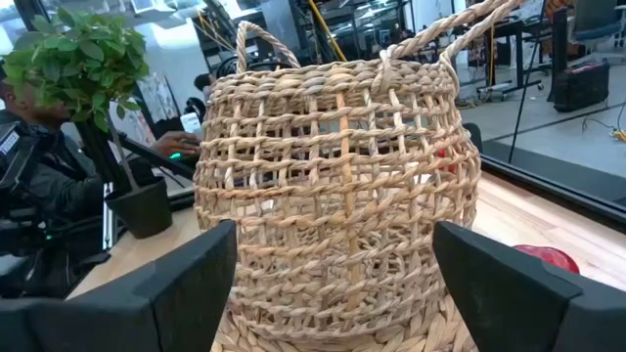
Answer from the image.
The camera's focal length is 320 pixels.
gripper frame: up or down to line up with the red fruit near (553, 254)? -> Down
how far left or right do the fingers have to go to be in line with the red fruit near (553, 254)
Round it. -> Right by 19 centimeters
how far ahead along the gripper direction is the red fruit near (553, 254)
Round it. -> ~12 centimeters
